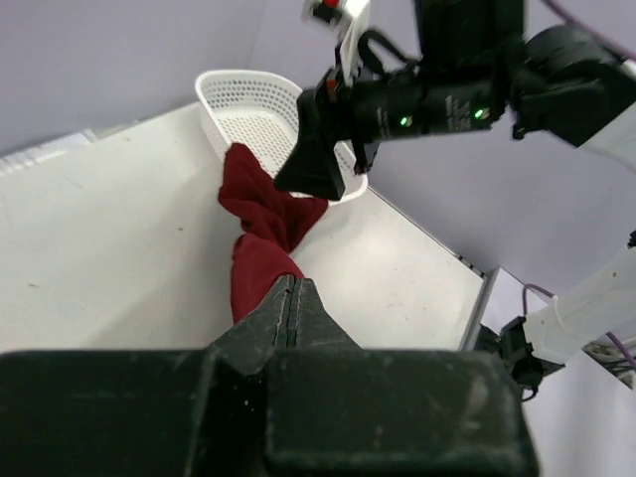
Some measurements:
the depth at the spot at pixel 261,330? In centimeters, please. 9.2 cm
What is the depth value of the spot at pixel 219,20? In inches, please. 29.7 in
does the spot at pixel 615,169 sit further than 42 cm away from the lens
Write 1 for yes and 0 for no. 1
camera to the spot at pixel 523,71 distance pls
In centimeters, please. 28.1 cm
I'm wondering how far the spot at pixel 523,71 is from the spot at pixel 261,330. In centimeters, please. 29.1 cm
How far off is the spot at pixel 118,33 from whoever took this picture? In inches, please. 23.5 in
